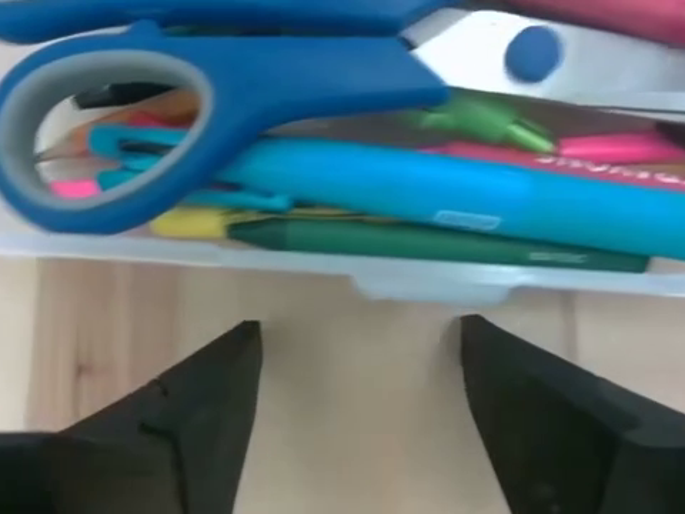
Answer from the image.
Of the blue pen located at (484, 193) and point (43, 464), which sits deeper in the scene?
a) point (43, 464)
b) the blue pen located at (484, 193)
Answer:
b
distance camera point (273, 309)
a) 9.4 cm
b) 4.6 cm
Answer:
a
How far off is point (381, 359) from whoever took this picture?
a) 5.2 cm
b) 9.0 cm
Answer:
b
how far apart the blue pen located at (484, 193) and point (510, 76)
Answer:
2.1 cm.
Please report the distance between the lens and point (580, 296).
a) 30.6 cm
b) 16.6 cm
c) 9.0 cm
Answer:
c
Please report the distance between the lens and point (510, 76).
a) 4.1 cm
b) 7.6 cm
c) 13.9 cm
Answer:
b
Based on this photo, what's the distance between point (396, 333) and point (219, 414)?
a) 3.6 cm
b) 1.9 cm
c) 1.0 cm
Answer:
a
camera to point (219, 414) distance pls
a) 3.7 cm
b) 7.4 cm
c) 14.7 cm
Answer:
b
